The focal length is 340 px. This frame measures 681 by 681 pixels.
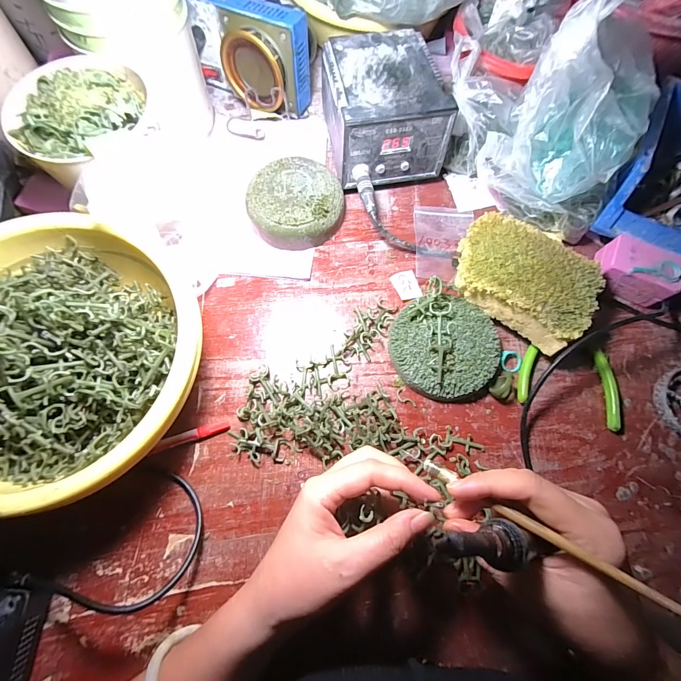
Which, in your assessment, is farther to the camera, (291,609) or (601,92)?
(601,92)

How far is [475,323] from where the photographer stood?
1.098 ft

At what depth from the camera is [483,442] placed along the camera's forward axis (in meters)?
0.32

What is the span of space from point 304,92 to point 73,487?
0.47m

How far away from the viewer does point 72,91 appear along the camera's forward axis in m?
0.27

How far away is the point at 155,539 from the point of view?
29.1 centimetres

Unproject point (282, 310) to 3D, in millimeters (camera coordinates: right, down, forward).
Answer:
(-61, -32, 359)

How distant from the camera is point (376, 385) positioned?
33.5 centimetres

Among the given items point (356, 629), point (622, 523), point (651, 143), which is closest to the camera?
point (356, 629)

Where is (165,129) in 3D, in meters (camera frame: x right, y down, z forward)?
(-0.200, -0.241, 0.388)

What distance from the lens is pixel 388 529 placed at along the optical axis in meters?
0.21

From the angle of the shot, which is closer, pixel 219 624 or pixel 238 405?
pixel 219 624

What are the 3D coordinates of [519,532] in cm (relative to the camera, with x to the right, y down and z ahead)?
(9.0, 9.6, 17.0)

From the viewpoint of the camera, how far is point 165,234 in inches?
14.30

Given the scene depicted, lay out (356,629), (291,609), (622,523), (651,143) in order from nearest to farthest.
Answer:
1. (291,609)
2. (356,629)
3. (622,523)
4. (651,143)

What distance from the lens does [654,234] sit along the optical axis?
13.82 inches

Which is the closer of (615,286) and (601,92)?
(601,92)

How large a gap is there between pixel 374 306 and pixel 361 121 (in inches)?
6.94

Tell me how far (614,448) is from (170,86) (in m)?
0.56

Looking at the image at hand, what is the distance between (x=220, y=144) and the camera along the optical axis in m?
0.41

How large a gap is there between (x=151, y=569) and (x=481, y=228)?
44.0cm

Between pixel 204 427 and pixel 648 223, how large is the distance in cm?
48.6

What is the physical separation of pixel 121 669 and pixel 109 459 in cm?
17.8
